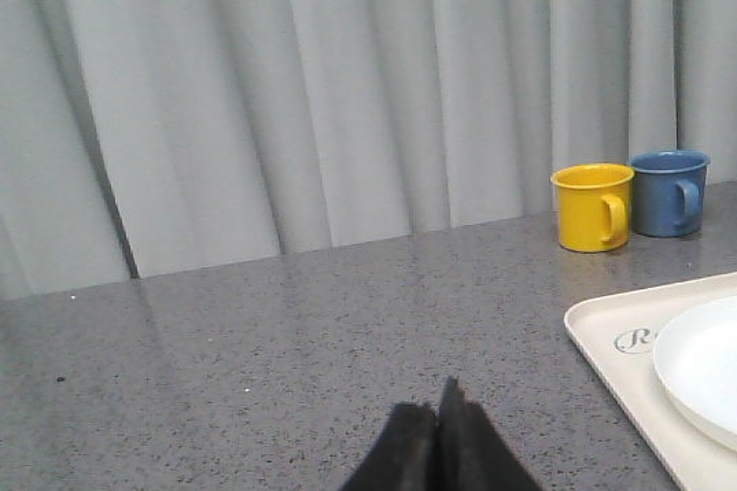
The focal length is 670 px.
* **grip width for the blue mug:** 2.5 inches
